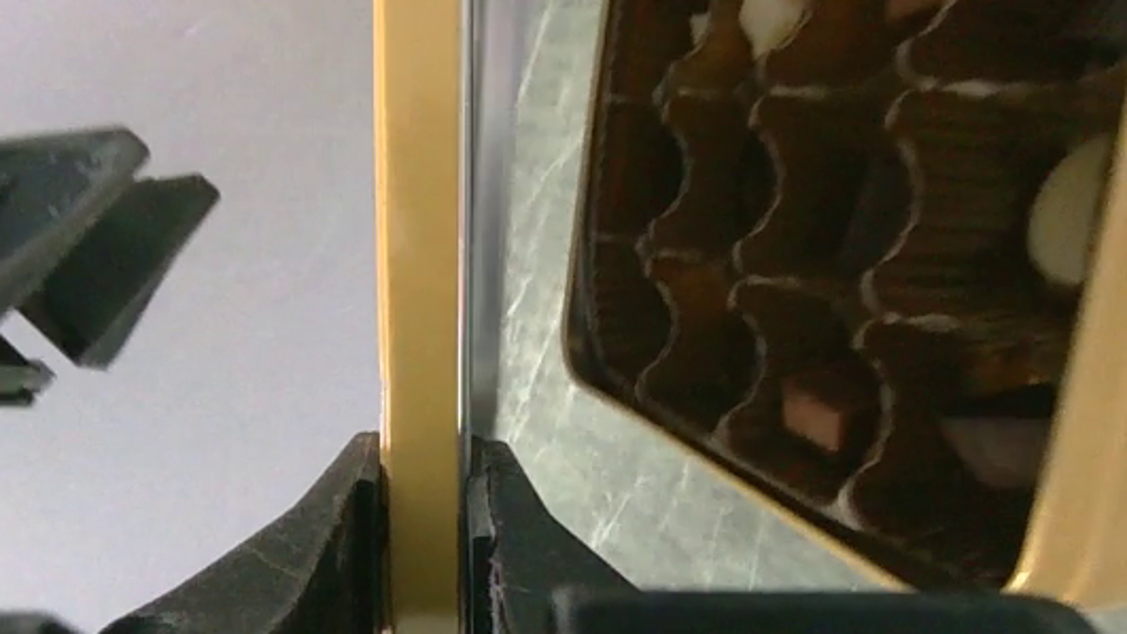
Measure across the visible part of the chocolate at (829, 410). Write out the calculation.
Real size ~ 2.1 cm
Endpoints: (829, 363), (829, 454)
Size in pixels = 454 - 363 = 91 px
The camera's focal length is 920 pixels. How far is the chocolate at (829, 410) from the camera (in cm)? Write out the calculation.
Distance = focal length * real size / size in pixels = 920 * 2.1 / 91 = 21.2 cm
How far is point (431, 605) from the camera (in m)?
0.12
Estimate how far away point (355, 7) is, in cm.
48.9
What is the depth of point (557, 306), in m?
0.45
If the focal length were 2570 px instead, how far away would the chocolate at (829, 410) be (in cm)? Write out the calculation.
Distance = focal length * real size / size in pixels = 2570 * 2.1 / 91 = 59.3 cm
